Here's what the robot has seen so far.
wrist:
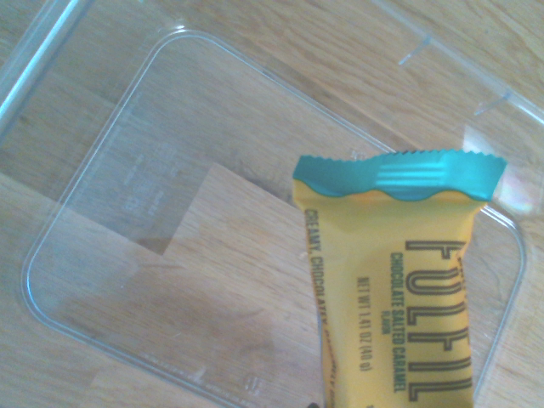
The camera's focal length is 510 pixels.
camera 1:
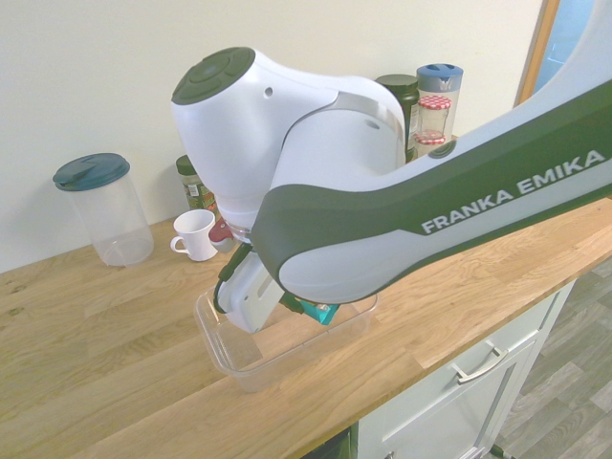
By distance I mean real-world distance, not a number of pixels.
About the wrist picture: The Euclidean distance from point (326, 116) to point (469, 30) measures 10.4 cm.
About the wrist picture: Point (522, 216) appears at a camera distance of 30.1 cm.
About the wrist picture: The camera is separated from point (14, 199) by 22.7 cm.
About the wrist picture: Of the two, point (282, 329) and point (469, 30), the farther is point (469, 30).
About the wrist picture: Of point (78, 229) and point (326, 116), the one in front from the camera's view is point (78, 229).
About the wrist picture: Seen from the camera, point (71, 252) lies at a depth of 23.1 cm.
